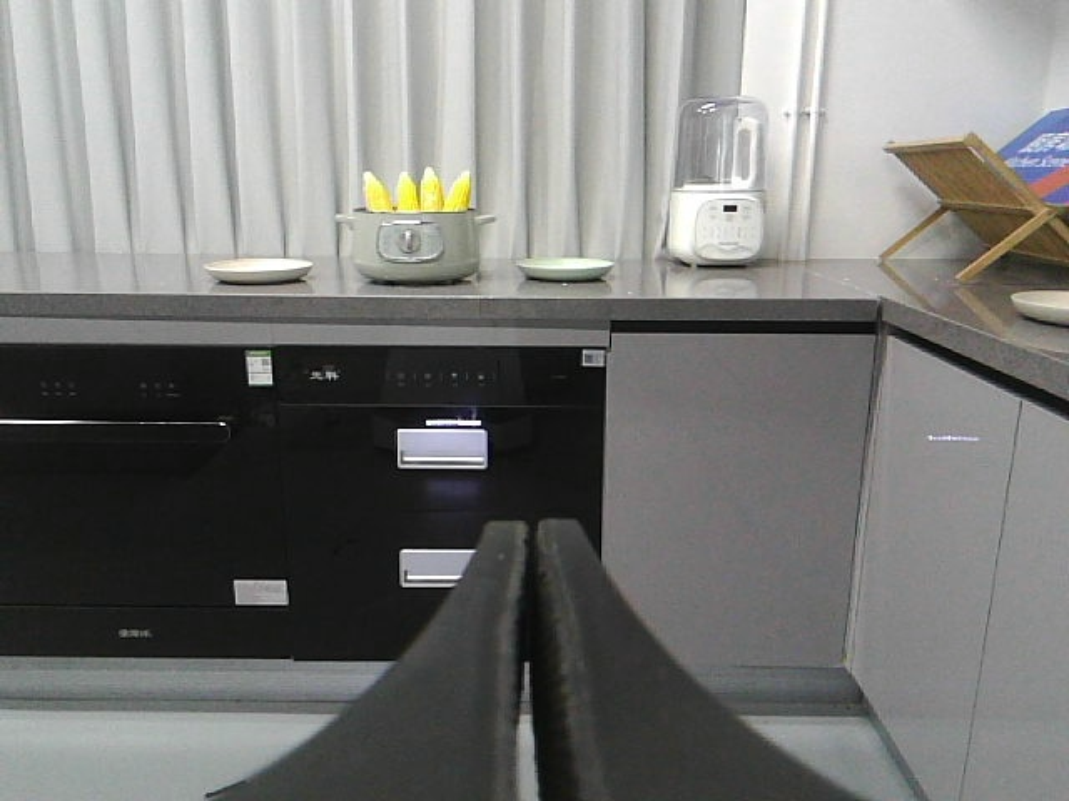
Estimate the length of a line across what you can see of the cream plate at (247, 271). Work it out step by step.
Physical size ≈ 18.4 cm
Opposite edges: (206, 271), (309, 271)
Size in the image = 309 - 206 = 103 px
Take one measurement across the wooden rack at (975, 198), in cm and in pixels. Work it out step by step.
Physical size ≈ 25.5 cm
Opposite edges: (975, 136), (975, 276)
Size in the image = 276 - 136 = 140 px
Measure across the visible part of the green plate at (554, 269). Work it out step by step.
Physical size ≈ 18.1 cm
Opposite edges: (520, 269), (612, 269)
Size in the image = 612 - 520 = 92 px
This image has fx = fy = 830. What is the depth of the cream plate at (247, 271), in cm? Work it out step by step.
Distance from the camera = focal length · physical size / size in the image = 830 · 18.4 / 103 = 148.3 cm
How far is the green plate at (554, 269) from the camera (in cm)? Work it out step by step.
Distance from the camera = focal length · physical size / size in the image = 830 · 18.1 / 92 = 163.3 cm
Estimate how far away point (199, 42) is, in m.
1.929
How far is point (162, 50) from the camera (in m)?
1.964
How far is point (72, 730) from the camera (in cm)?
155.9
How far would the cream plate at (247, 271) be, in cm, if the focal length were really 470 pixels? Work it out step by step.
Distance from the camera = focal length · physical size / size in the image = 470 · 18.4 / 103 = 84.0 cm
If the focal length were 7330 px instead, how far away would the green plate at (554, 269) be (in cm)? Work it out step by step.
Distance from the camera = focal length · physical size / size in the image = 7330 · 18.1 / 92 = 1442.1 cm
